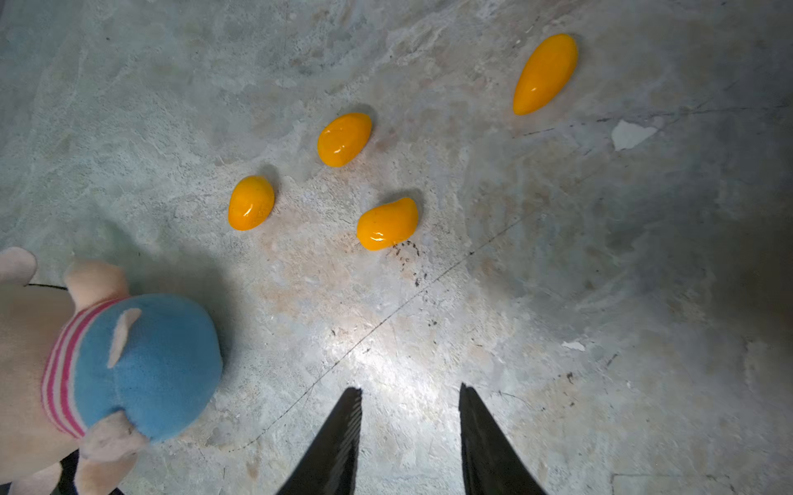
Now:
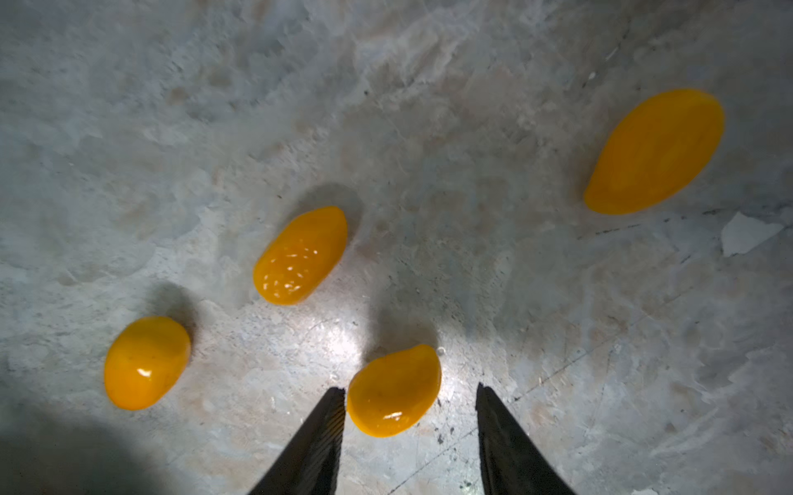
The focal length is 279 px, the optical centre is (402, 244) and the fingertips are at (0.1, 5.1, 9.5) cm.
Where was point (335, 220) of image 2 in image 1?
[365, 117]
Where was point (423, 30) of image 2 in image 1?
[423, 24]
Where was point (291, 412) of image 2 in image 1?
[323, 254]
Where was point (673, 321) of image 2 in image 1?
[583, 197]
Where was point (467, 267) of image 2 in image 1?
[441, 157]
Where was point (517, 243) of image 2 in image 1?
[473, 141]
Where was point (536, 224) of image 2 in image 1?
[485, 129]
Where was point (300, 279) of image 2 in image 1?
[343, 150]
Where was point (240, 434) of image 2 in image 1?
[289, 269]
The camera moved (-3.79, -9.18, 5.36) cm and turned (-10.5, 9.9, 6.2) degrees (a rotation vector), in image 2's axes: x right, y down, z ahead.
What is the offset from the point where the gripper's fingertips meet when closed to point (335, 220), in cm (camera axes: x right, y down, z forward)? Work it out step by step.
Same point in image 1: (365, 117)
Lens distortion: small, but non-square pixels can throw off triangulation
Depth ≈ 9.7 cm
Right of the camera = (x - centre x) × depth / focal length = (335 - 402) × 9.7 / 279 = -2.3 cm
Down from the camera = (y - centre y) × depth / focal length = (220 - 244) × 9.7 / 279 = -0.8 cm
Offset = (right, down, depth) - fingertips = (-2.3, -0.8, 9.7) - (0.1, 5.1, 9.5) = (-2.4, -5.9, 0.2) cm
Between the fingers? no
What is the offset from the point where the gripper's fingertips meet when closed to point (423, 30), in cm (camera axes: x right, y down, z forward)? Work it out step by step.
Same point in image 1: (423, 24)
Lens distortion: small, but non-square pixels can throw off triangulation
Depth ≈ 9.5 cm
Right of the camera ≈ 0.7 cm
Down from the camera ≈ -6.8 cm
Offset = (right, down, depth) - fingertips = (0.7, -6.8, 9.5) - (0.1, 5.1, 9.5) = (0.6, -11.9, 0.0) cm
Between the fingers? no
